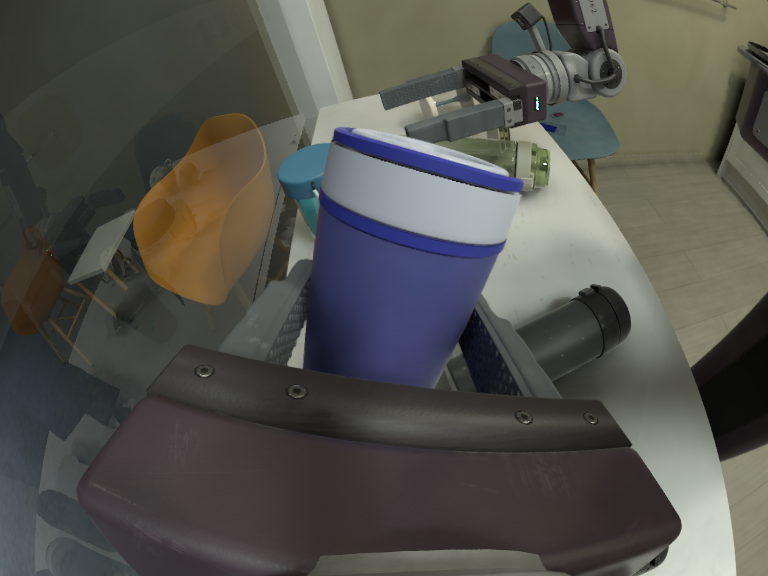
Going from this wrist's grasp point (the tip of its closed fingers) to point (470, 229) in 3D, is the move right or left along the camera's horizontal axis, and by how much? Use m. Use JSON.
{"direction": "right", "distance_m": 0.027}

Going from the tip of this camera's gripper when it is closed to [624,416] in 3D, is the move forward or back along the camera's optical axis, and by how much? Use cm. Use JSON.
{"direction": "forward", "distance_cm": 9.3}

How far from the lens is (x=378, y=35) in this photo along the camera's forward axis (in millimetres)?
1077

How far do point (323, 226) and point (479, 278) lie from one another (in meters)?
0.063

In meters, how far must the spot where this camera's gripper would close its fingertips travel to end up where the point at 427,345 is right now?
0.056

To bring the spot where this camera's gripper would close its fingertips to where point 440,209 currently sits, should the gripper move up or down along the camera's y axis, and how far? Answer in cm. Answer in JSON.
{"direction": "up", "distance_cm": 2.8}

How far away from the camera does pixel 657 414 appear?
0.267 m

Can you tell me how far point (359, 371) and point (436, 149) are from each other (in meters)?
0.109

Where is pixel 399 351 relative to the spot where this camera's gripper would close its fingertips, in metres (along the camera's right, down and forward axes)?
(0.004, 0.022, -0.052)

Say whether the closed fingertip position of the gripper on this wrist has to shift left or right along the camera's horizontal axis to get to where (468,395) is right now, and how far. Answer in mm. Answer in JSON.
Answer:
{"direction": "right", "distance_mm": 18}

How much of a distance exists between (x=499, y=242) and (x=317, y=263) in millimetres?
72

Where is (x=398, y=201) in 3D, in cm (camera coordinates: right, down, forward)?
(0.5, -2.7, 10.5)

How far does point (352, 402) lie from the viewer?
67 mm

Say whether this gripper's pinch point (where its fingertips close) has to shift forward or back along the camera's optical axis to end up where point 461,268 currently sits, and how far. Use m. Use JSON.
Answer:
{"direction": "back", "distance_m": 0.068}

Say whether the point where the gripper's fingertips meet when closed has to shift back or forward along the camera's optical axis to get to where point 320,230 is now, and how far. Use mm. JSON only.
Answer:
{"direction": "back", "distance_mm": 53}

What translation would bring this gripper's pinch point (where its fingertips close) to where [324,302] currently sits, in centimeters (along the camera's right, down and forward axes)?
(-2.6, 0.3, -4.8)

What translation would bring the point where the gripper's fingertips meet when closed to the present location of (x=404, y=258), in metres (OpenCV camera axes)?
(0.005, -0.013, -0.073)

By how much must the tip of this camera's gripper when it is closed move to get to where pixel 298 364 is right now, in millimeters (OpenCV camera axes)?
(-106, 90, 215)

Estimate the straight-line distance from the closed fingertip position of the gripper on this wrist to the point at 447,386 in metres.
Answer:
0.202

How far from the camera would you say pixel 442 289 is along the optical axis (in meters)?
0.121
